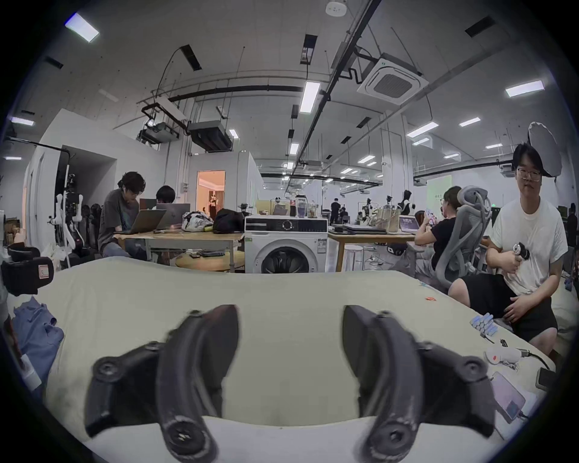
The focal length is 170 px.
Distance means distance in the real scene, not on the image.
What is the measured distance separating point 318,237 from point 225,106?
6808mm

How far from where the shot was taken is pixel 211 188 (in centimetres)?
585.5

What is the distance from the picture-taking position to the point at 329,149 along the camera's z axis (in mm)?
8036

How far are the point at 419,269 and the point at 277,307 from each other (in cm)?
129.4

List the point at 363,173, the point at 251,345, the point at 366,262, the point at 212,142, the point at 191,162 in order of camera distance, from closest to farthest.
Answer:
the point at 251,345, the point at 366,262, the point at 212,142, the point at 191,162, the point at 363,173

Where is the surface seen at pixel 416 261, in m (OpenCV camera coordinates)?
(1.103, 0.257, 1.205)

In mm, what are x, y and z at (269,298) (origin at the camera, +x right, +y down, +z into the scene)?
(-74, 249, 603)

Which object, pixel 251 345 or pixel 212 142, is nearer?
pixel 251 345

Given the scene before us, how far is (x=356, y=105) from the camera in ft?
16.390

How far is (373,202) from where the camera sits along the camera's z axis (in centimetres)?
610.3

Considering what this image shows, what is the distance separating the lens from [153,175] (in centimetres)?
426.7

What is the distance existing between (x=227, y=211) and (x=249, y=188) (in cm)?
544.3

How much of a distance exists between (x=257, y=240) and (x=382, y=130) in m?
6.985

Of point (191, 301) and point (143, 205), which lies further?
point (143, 205)

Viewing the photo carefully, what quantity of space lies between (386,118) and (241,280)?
630.2 centimetres

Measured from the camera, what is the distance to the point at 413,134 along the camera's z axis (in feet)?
11.832

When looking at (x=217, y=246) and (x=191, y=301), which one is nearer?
(x=191, y=301)

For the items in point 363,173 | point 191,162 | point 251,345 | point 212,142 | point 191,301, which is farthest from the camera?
point 363,173

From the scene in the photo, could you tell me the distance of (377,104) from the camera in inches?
181.04

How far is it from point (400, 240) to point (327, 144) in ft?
26.773

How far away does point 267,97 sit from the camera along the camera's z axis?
16.137 feet

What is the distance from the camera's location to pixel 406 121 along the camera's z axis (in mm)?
4842

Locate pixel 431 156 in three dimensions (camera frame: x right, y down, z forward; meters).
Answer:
(6.609, -3.482, 5.645)
